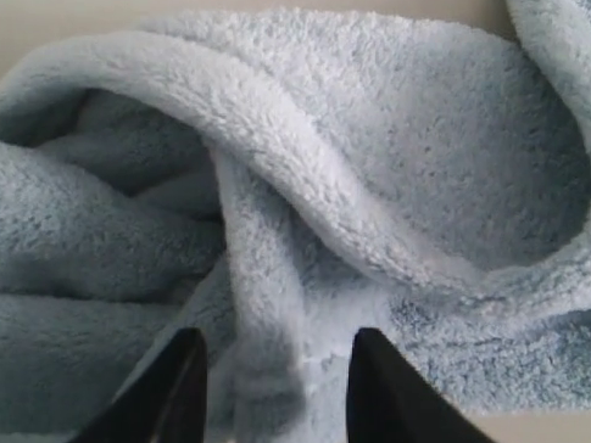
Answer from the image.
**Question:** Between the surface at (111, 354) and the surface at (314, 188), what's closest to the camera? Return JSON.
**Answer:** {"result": "surface at (314, 188)"}

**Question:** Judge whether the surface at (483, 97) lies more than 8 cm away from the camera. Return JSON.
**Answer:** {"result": true}

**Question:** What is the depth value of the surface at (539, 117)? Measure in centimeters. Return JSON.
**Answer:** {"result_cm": 16.7}

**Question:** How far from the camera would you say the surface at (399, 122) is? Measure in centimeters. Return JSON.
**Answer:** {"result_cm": 15.4}

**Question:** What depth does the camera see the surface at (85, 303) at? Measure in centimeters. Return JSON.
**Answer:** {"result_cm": 15.5}

